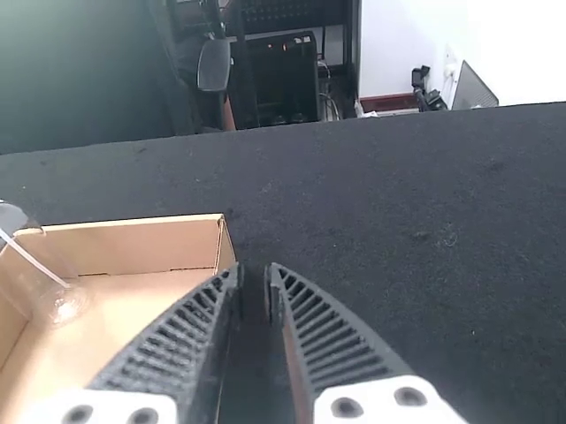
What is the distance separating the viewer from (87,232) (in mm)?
260

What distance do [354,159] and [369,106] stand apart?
5.228ft

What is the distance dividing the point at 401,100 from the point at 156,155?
1621 millimetres

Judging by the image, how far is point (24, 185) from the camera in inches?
15.78

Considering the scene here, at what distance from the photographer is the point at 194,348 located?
3.62 inches

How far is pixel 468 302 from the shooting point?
25.0 cm

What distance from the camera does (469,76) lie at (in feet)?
3.71

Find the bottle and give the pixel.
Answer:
[35, 283]

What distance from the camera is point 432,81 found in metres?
1.53

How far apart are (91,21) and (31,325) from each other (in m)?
0.46

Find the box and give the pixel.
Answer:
(133, 256)

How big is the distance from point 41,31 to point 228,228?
43.9 cm

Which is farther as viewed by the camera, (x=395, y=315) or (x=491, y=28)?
(x=491, y=28)

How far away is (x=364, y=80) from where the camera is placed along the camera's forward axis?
6.323 feet

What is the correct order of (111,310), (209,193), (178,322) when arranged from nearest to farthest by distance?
(178,322)
(111,310)
(209,193)

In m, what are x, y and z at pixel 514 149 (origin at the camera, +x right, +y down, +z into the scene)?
(0.202, -0.049, 0.344)

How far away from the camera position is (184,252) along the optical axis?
271mm

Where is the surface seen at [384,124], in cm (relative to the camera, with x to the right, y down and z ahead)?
(10.4, -8.1, 39.1)

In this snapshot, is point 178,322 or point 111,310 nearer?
point 178,322
